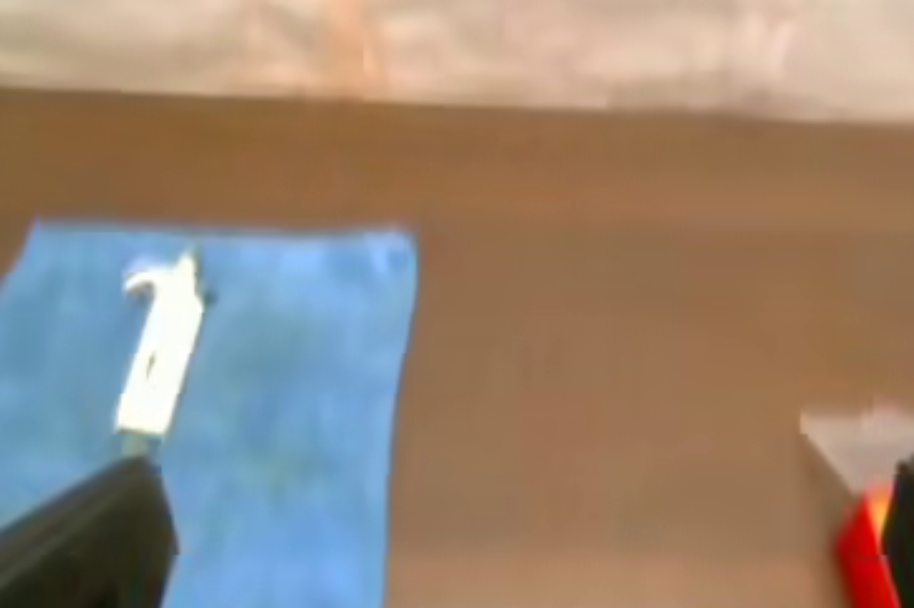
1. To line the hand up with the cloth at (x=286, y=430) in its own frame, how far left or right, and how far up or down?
The gripper should go 15.2 centimeters to the left and 26.6 centimeters down.
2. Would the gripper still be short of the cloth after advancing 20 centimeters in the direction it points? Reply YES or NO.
YES
